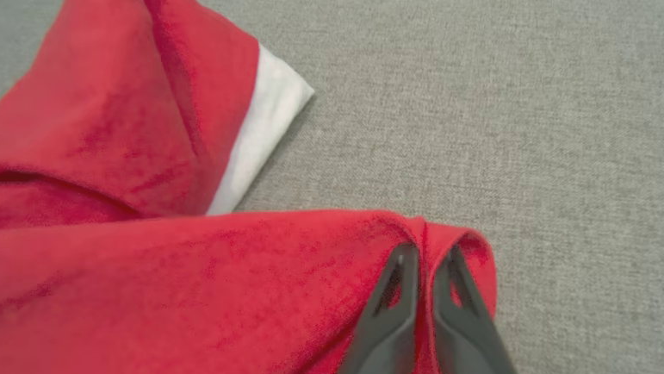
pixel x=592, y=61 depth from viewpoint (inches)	6
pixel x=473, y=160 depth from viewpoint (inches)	5
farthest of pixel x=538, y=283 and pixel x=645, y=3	pixel x=645, y=3
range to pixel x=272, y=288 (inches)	4
